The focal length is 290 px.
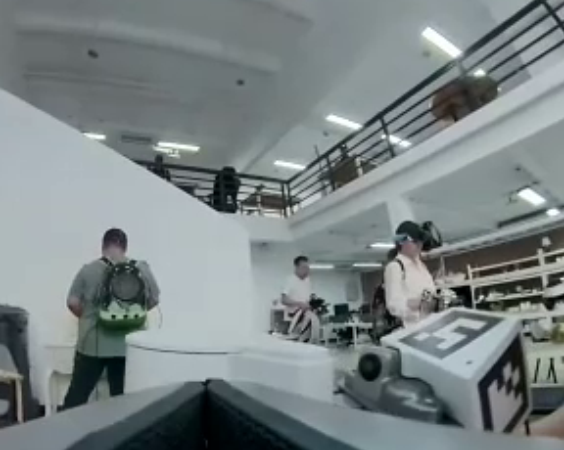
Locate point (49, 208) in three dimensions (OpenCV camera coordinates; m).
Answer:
(-2.021, -0.186, 2.092)

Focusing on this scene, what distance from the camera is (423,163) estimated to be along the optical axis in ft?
11.485

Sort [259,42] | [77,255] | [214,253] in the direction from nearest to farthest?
[77,255]
[214,253]
[259,42]

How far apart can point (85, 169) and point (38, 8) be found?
9.527 ft

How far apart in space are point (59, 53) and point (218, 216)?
3770mm

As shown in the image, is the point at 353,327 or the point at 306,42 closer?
the point at 306,42

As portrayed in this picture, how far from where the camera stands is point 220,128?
6016 millimetres

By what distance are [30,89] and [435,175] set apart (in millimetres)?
6389

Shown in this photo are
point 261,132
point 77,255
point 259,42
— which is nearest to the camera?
point 77,255

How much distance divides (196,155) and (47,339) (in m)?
5.170

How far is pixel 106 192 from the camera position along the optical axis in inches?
98.07

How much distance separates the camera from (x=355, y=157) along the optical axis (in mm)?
4563

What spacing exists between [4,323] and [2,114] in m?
2.238

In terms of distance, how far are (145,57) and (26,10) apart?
195.7cm

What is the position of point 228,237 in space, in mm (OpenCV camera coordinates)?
(-599, 140, 3281)

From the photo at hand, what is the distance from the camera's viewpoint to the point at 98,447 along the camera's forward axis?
0.052 m

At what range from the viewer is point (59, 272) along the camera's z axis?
6.479ft

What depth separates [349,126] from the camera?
6.138m

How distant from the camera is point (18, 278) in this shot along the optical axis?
1745mm

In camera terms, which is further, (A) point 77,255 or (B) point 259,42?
(B) point 259,42

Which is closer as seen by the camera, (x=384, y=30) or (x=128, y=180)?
(x=128, y=180)

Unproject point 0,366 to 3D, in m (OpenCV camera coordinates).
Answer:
(-1.562, 0.814, 1.078)

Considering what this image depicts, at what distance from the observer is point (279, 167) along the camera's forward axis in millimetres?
7023
